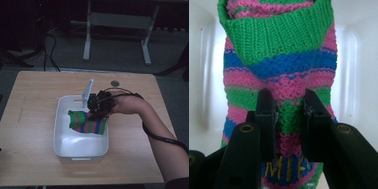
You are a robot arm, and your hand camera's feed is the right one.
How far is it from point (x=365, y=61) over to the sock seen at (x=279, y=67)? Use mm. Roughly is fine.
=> Approximately 230 mm
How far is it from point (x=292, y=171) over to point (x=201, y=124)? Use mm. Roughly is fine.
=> Approximately 200 mm
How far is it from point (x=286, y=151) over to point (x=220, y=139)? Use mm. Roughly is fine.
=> Approximately 197 mm
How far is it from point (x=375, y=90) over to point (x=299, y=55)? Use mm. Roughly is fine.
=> Approximately 209 mm
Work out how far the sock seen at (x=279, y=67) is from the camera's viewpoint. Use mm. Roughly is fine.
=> Approximately 89 mm
